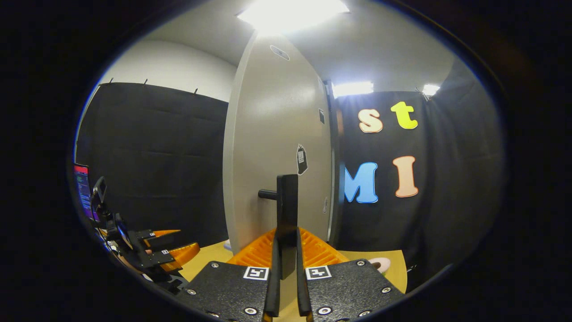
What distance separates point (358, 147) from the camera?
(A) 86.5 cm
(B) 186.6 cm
(A) 86.5 cm
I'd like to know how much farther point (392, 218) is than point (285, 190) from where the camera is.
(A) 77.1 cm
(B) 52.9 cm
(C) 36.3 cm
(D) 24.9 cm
(B) 52.9 cm
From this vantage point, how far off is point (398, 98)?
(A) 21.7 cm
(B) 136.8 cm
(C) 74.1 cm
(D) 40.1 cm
(C) 74.1 cm
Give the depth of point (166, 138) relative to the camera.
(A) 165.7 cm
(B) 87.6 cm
(B) 87.6 cm
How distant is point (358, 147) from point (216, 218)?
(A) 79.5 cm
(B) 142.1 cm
(B) 142.1 cm
